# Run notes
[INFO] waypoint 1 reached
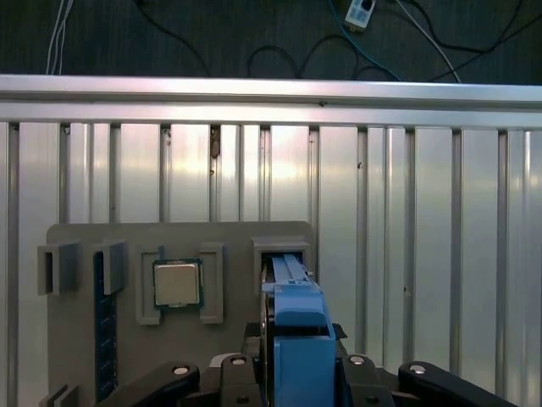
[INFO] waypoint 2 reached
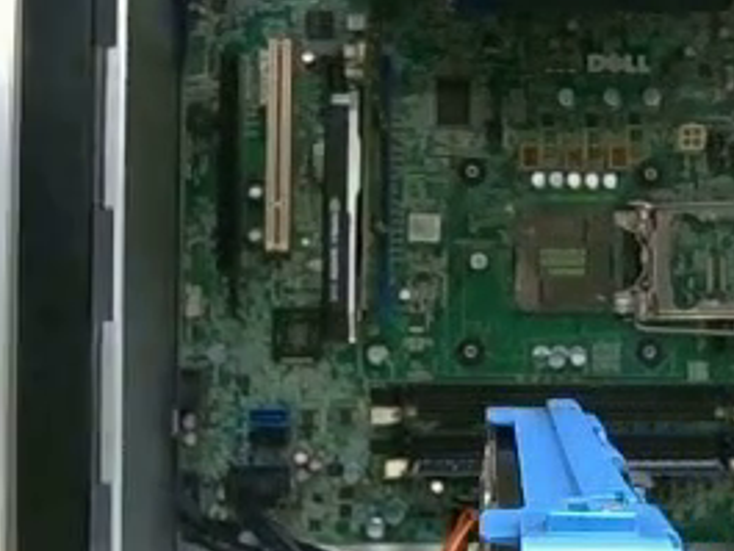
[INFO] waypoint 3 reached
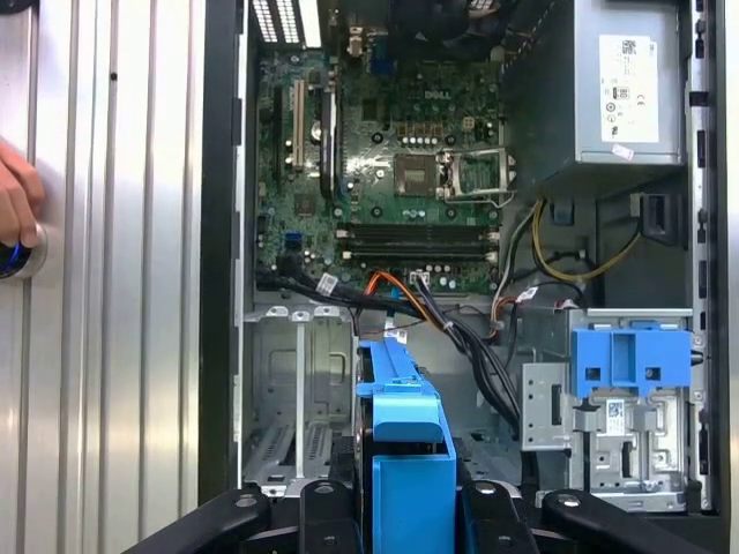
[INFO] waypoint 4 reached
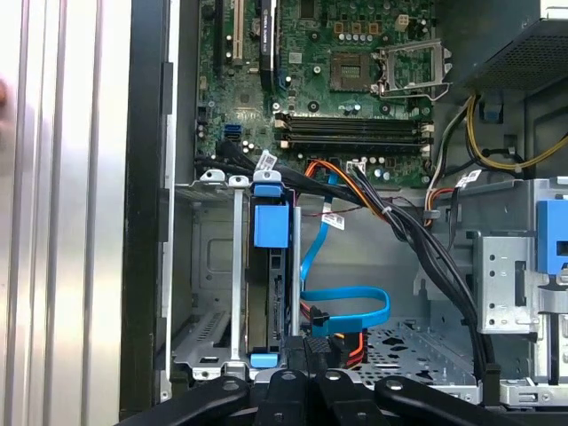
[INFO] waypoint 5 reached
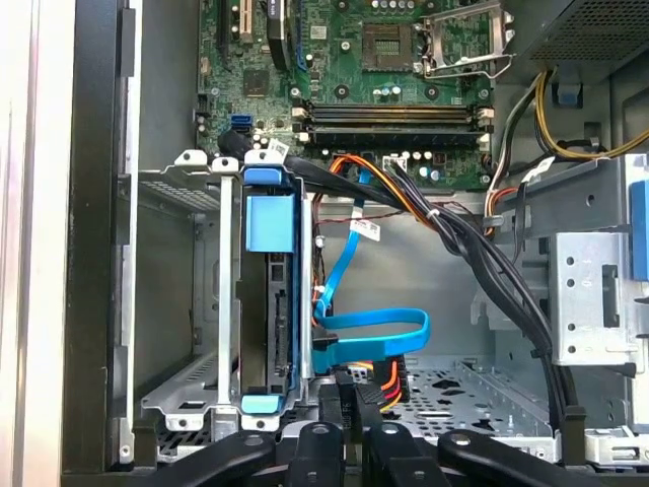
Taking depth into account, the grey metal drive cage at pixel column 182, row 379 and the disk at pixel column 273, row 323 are 8.3 cm apart.
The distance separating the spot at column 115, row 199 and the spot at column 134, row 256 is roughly 2.6 cm.
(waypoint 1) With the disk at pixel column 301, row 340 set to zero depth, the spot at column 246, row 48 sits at 99.7 cm.
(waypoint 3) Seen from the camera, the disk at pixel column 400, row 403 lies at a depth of 12.4 cm.
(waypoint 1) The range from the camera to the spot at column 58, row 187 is 26.6 cm.
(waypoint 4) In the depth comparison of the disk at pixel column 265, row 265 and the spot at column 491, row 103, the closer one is the disk at pixel column 265, row 265.
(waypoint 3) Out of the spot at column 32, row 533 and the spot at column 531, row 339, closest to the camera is the spot at column 531, row 339.
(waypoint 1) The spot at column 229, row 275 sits 26.1 cm from the camera.
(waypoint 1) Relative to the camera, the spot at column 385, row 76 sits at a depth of 113.2 cm.
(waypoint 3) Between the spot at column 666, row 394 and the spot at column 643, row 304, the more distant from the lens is the spot at column 643, row 304.
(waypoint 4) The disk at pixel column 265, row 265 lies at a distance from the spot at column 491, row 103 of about 32.0 cm.
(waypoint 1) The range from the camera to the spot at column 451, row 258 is 27.9 cm.
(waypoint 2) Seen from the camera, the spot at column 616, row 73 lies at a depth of 45.3 cm.
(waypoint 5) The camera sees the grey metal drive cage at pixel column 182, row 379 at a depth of 23.3 cm.
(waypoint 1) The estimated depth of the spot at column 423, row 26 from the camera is 113.6 cm.
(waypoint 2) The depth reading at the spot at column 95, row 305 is 31.3 cm.
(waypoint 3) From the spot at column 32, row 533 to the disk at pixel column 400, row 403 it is 51.8 cm.
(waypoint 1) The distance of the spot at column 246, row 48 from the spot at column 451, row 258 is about 103.6 cm.
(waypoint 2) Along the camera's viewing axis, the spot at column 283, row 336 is 46.1 cm out.
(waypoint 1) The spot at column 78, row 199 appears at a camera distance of 26.7 cm.
